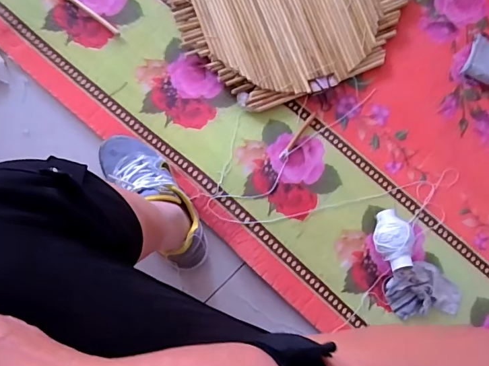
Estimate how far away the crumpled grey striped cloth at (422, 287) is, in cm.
72.1
